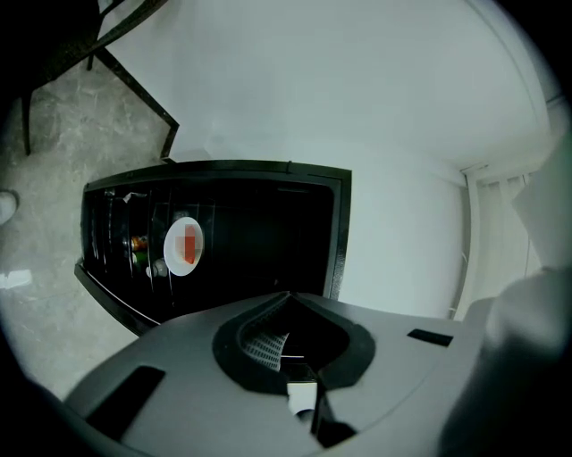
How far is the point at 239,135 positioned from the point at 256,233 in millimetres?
670

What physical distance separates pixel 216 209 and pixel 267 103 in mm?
740

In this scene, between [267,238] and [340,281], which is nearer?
[340,281]

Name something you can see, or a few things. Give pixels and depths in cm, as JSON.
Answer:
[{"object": "plate", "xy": [182, 245], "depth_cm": 29.5}, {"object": "fridge", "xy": [259, 233], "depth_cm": 48.2}]

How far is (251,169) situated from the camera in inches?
8.36

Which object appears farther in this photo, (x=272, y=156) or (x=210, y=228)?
(x=272, y=156)

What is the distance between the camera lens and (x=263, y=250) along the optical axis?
48.5cm

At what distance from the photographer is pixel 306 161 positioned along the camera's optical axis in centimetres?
74.0

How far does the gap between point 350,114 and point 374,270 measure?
1.013m

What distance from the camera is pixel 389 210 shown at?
0.745 meters

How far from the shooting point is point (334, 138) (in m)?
0.713

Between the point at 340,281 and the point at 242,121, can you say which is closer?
the point at 340,281

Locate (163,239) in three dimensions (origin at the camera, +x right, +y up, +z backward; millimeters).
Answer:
(-554, -53, -476)

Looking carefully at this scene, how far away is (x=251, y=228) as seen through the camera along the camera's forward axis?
18.90 inches

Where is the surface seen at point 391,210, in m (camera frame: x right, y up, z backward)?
(0.679, 0.115, -0.744)

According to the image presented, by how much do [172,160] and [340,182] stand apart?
1.104 m

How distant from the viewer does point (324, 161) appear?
0.737m

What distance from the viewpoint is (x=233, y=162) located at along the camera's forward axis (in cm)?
21.2
